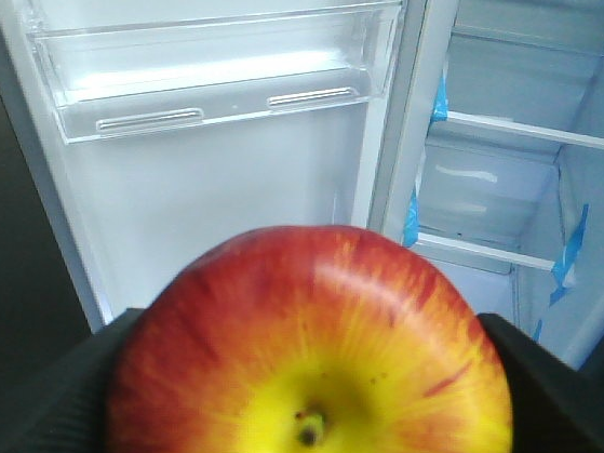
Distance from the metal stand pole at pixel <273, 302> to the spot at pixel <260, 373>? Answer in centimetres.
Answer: No metal stand pole in this image.
Where in the image can you see the apple?
Answer: <310, 369>
Depth to the spot at pixel <542, 118>, please. Answer in centimetres.
Answer: 100.7
What is the distance between the camera and the spot at pixel <289, 322>? Answer in centimetres.
Answer: 8.8
